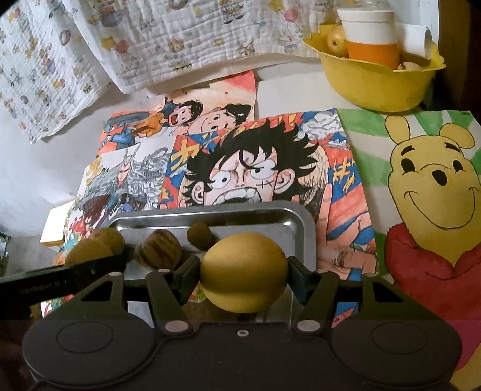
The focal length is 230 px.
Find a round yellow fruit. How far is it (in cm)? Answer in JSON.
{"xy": [244, 270], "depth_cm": 11.6}
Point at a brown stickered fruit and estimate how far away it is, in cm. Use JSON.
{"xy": [161, 251], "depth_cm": 21.6}
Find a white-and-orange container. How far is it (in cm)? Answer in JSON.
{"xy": [371, 37], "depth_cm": 18.9}
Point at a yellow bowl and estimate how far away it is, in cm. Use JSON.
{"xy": [371, 86], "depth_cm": 22.0}
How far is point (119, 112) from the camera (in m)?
0.488
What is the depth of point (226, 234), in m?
0.247
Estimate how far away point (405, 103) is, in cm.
22.4
